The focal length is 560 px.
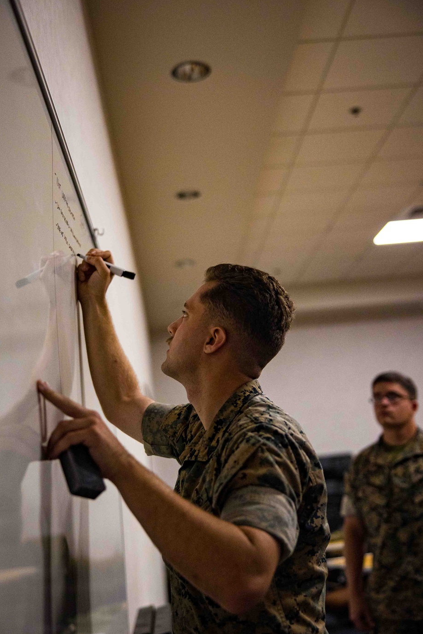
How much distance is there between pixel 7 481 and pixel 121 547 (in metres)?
1.01

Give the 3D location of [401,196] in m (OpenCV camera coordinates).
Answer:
(1.52, -0.96, 4.47)

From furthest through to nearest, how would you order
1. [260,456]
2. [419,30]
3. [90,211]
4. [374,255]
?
[374,255] > [419,30] > [90,211] > [260,456]

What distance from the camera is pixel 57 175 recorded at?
87 centimetres

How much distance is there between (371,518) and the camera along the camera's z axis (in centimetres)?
261

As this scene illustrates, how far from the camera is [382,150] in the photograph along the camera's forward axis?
3.66 meters

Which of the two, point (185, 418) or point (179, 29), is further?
point (179, 29)

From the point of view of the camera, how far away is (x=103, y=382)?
130cm

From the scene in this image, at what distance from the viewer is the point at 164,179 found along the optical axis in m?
3.41

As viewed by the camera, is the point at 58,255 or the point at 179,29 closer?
the point at 58,255

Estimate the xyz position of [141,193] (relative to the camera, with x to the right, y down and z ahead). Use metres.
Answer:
(-0.45, -0.79, 3.57)

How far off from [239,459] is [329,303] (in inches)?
243

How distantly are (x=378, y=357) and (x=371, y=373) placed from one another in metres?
0.23

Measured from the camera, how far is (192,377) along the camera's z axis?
117 cm

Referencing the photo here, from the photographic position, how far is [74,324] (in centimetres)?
107

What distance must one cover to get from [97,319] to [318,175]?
3.04 m

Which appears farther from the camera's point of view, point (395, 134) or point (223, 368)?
point (395, 134)

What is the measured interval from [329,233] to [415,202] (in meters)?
0.79

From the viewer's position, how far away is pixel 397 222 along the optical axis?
12.9 ft

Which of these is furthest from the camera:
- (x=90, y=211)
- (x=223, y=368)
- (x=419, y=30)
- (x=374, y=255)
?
(x=374, y=255)

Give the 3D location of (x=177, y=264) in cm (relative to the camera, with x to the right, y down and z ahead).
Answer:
(-31, -47, 503)

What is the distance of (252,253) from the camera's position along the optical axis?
214 inches

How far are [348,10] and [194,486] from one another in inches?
88.4
